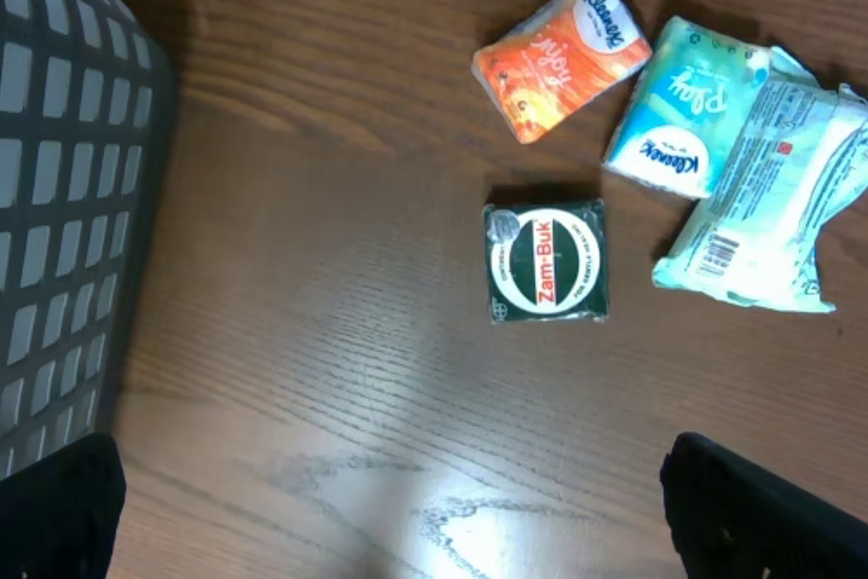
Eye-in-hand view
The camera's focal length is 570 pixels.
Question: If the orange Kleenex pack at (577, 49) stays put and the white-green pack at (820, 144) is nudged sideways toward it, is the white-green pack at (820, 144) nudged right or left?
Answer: Left.

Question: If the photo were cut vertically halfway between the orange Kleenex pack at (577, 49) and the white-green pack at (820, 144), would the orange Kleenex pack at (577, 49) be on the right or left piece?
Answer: Left.

